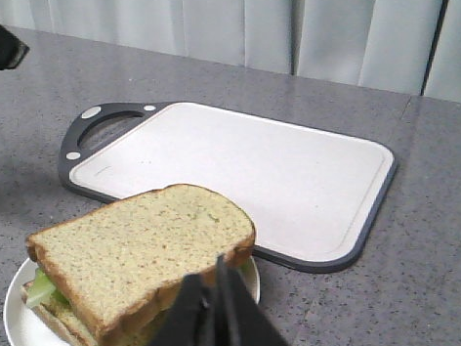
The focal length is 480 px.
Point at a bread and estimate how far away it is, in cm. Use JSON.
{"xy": [119, 259], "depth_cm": 31.6}
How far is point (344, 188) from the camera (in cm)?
48.6
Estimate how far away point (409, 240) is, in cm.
42.7
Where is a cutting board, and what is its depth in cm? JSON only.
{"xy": [310, 186], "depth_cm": 49.1}
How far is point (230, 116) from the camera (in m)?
0.63
